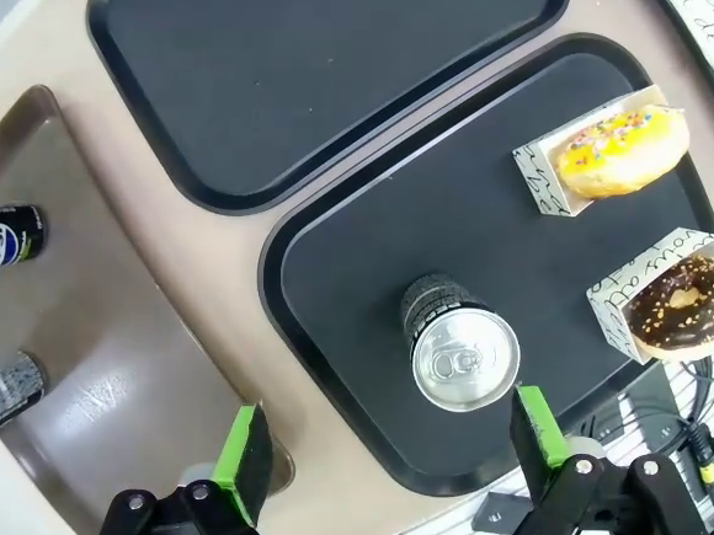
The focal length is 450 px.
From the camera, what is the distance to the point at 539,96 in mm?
289

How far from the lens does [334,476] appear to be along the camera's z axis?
34.4 cm

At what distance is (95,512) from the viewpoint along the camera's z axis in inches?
14.41

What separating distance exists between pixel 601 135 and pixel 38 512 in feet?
2.176

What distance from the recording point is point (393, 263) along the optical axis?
0.313 metres

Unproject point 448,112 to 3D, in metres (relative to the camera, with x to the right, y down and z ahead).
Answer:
(0.063, -0.108, 0.294)

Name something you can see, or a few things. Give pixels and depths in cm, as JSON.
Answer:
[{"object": "yellow-iced donut", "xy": [623, 151], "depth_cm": 21.1}]

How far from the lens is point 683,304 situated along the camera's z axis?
0.248 metres

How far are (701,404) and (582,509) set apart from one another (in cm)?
61.0

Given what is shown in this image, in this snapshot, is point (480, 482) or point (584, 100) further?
point (480, 482)

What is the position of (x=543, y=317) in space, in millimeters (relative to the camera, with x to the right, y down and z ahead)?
(141, 38, 316)

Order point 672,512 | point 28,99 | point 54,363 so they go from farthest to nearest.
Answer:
point 54,363 → point 28,99 → point 672,512

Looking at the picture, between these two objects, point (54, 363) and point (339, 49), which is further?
point (54, 363)

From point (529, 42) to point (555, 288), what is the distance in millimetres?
185

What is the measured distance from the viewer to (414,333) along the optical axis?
0.219m

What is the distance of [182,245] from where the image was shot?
0.317m

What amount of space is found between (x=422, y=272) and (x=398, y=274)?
18mm

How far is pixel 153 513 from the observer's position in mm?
90
